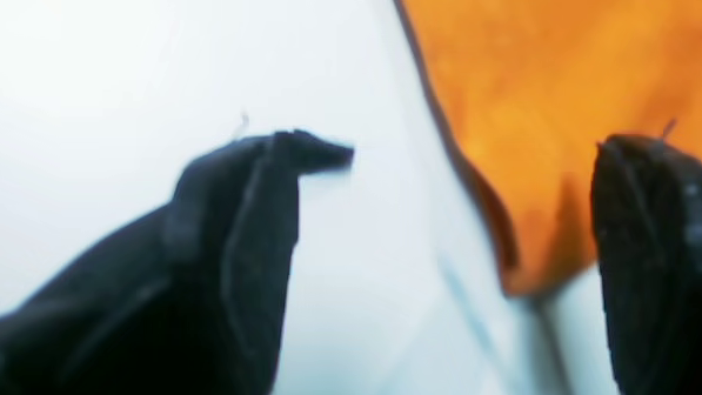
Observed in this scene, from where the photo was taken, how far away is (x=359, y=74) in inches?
5.44

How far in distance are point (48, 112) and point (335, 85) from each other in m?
0.05

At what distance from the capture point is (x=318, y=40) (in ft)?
0.45

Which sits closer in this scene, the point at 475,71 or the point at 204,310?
the point at 204,310

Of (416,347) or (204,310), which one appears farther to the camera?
(416,347)

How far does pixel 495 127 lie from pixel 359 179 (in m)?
0.03

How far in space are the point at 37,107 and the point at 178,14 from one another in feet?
0.10

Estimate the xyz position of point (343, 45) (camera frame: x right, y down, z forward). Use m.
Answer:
(-0.001, -0.032, 0.137)

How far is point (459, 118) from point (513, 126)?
0.01 m

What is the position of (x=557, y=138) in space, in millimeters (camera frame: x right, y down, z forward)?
(49, -14, 146)

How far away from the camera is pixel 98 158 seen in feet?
0.41

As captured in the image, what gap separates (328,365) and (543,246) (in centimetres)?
5.5

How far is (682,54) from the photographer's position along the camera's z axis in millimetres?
158

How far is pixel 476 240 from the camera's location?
146 mm

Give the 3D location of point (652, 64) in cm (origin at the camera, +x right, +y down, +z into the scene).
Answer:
(7.7, -3.4, 15.5)

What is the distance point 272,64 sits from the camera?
13.4cm

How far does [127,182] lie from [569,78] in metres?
0.10

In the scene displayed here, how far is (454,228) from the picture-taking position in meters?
0.14

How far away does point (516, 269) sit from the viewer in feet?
0.47

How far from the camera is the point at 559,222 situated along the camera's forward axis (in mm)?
144
